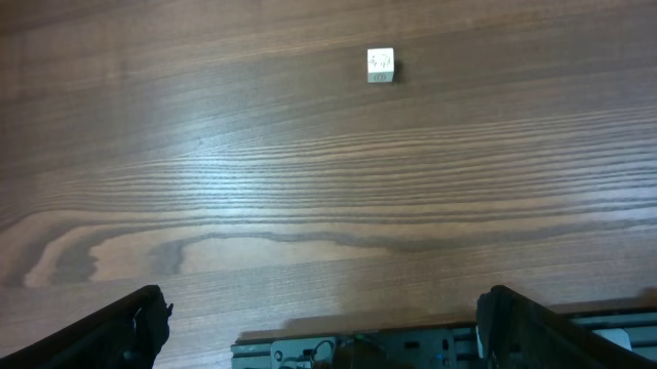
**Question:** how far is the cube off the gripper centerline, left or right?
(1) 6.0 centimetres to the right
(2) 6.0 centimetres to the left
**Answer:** 1

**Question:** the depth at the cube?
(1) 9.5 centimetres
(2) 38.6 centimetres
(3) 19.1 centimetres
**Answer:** 2

